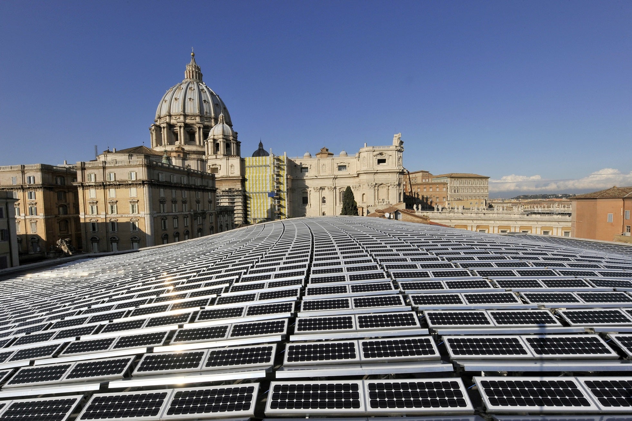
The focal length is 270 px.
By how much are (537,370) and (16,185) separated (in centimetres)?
5276

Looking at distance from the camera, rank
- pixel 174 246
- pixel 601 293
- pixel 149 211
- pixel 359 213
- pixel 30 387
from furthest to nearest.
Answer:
pixel 359 213, pixel 149 211, pixel 174 246, pixel 601 293, pixel 30 387

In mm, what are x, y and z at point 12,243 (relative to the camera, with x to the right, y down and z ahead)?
(-25572, 2757, 22828)

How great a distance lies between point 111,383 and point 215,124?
3177 inches

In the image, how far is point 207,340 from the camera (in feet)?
18.7

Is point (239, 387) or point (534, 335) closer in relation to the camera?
point (239, 387)

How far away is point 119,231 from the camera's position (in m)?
34.0

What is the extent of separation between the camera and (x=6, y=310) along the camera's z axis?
1113 cm

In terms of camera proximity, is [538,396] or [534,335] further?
[534,335]

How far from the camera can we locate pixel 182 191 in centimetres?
4028

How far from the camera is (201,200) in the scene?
45750 mm

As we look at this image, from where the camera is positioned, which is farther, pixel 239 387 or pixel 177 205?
pixel 177 205

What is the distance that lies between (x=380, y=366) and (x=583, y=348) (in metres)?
3.54

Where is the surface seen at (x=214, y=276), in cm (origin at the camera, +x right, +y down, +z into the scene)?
(-379, 247, 1013)

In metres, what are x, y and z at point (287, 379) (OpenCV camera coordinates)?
(-0.46, 2.78, 4.45)

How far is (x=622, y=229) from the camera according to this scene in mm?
28297

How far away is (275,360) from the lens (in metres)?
5.05

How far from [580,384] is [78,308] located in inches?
514

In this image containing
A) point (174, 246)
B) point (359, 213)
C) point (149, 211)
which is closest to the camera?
point (174, 246)

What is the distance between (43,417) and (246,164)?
209 feet

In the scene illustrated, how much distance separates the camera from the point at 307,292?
7.50 metres

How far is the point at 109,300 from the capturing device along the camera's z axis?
9.52 metres

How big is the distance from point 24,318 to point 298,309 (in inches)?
400
